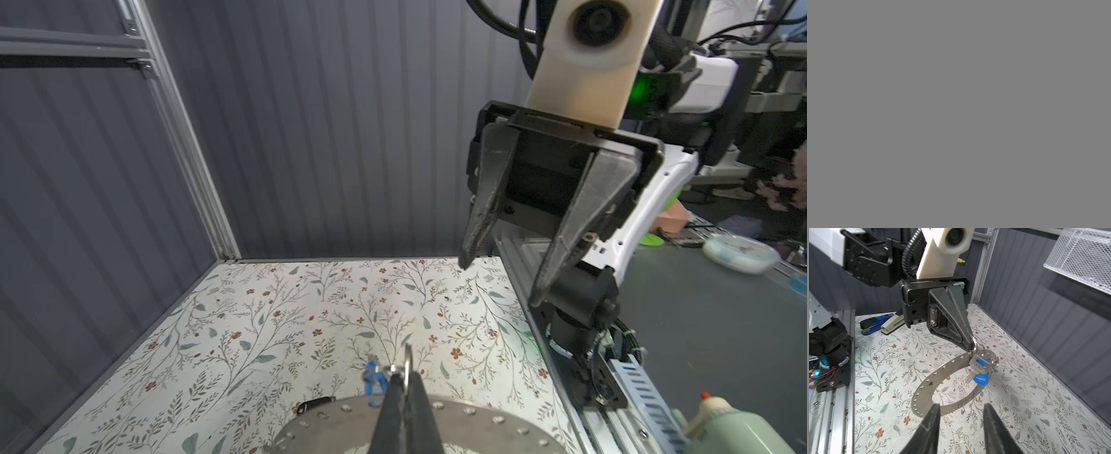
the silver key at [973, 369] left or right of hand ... right
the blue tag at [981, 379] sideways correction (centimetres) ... right by 2.5
